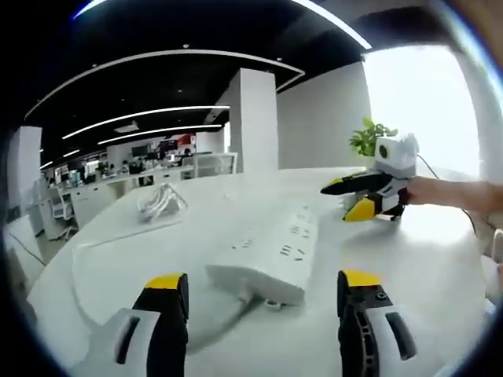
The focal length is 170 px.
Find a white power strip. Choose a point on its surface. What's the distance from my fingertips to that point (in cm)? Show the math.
Where the fingertips would meet: at (256, 262), depth ≈ 12.4 cm
White power strip: at (268, 265), depth ≈ 12.9 cm
Ahead = object depth - fingertip depth = 12.9 - 12.4 = 0.5 cm
Right of the fingertips ≈ 1.0 cm
Down from the fingertips ≈ 0.4 cm
Straight-line distance = √(ahead² + right² + down²) = √(0.5² + 1.0² + 0.4²) = 1.2 cm
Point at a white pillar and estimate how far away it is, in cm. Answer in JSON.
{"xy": [250, 96], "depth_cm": 251.4}
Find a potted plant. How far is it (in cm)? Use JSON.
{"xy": [362, 143], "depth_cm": 85.4}
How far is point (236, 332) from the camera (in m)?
0.090
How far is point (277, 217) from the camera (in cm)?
22.6
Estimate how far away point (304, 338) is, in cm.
8.1
